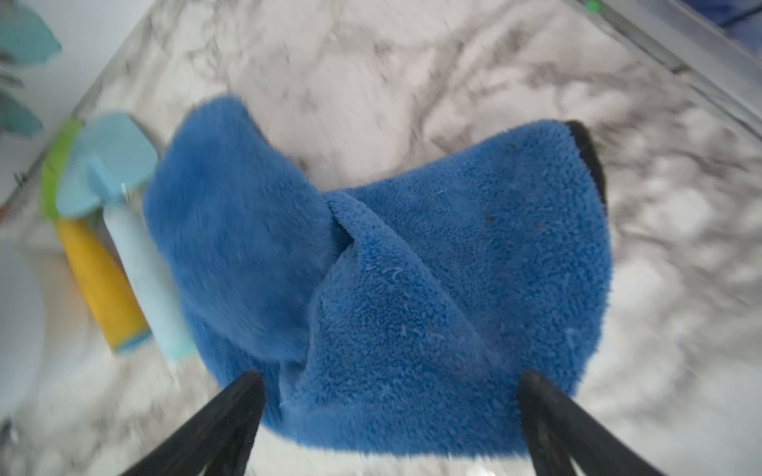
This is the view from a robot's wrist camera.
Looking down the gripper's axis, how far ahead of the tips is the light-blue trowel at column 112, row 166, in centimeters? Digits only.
13.4
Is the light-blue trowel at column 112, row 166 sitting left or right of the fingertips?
left
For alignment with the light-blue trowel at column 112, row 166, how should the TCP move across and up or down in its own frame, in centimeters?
20.6 to the left and 4.4 up
